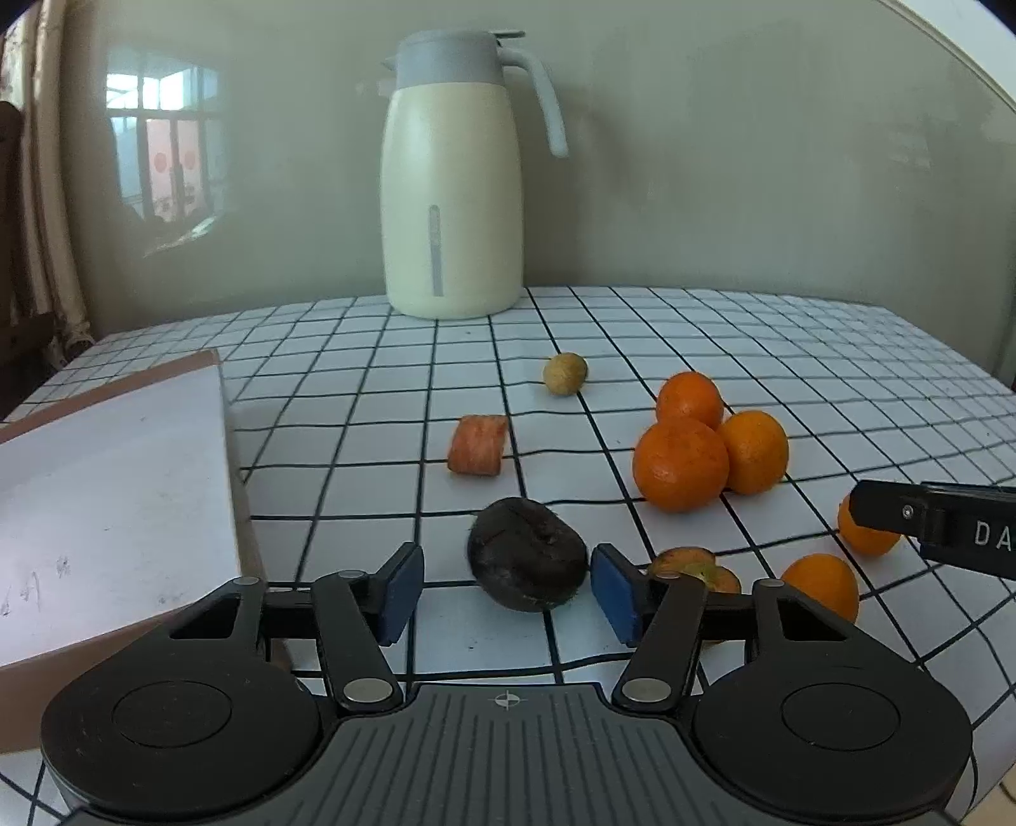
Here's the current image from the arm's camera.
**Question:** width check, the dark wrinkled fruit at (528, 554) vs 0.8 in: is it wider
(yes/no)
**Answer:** Yes

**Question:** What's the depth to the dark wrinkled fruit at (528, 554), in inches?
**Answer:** The dark wrinkled fruit at (528, 554) appears at a camera distance of 5.8 in.

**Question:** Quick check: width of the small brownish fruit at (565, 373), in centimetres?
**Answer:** The breadth of the small brownish fruit at (565, 373) is about 2.8 cm.

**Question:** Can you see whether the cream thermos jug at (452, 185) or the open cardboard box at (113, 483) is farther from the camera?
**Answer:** Of the two, the cream thermos jug at (452, 185) and the open cardboard box at (113, 483), the farther is the cream thermos jug.

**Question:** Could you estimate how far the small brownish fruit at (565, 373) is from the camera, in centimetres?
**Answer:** The small brownish fruit at (565, 373) sits 27.8 cm from the camera.

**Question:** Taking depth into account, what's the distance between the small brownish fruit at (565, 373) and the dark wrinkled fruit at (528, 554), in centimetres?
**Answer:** The actual distance between the small brownish fruit at (565, 373) and the dark wrinkled fruit at (528, 554) is close to 15.3 cm.

